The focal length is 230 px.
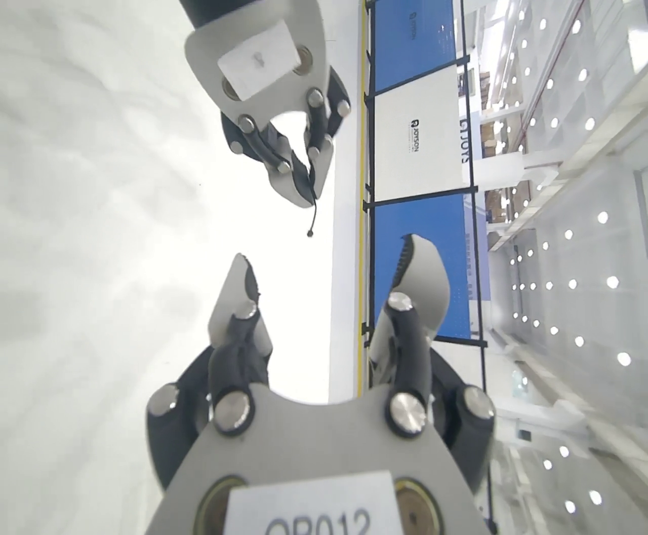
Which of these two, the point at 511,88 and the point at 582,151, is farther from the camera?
the point at 511,88

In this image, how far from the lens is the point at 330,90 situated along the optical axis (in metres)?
0.140

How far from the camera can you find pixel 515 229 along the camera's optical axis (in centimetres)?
474.5

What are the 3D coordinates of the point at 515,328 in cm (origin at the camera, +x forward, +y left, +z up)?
(505.3, -390.8, -173.7)

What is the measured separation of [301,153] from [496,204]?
568.3 cm

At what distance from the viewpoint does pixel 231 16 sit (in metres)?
0.099

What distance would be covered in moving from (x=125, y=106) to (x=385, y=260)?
1665 mm

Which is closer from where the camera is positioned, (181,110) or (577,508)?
(181,110)

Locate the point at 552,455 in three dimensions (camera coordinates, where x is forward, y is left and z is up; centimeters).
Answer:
(373.9, -351.4, -340.9)

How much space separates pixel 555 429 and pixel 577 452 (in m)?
0.374

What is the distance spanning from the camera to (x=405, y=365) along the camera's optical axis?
0.218ft

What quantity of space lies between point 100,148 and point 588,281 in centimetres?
579.1

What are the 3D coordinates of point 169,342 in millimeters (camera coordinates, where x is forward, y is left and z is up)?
(263, 201, -107)

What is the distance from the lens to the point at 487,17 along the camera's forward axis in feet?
13.764

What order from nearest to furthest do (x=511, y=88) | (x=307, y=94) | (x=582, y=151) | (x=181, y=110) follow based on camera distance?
(x=307, y=94) → (x=181, y=110) → (x=582, y=151) → (x=511, y=88)

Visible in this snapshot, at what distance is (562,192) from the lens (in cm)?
419.1

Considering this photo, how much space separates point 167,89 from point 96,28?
0.065m

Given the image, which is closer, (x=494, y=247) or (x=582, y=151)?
(x=582, y=151)

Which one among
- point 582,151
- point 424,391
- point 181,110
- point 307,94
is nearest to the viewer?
point 424,391

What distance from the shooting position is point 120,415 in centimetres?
22.3

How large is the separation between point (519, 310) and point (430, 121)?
17.042ft

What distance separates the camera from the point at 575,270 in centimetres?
410.1

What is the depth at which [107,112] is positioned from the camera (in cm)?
21.9
